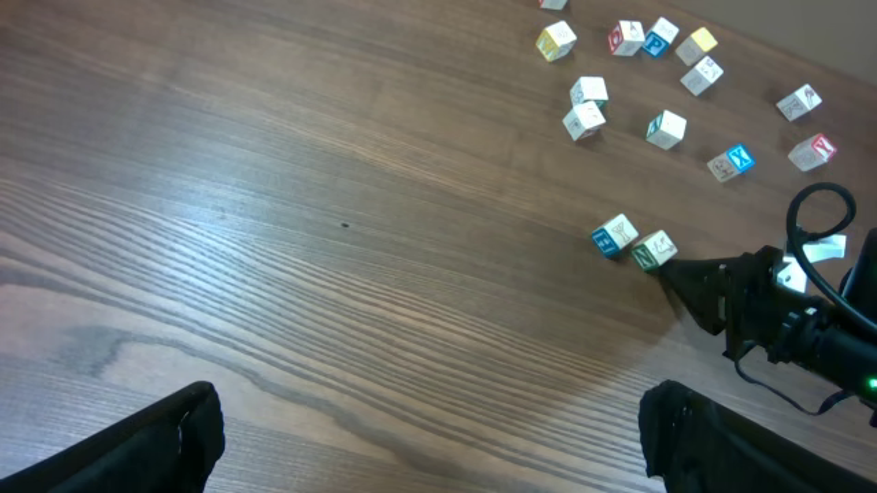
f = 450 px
1. Measure the sideways offset of the pale cube at (617, 233) from the jaws. Use m. Count right as positive.
+0.185
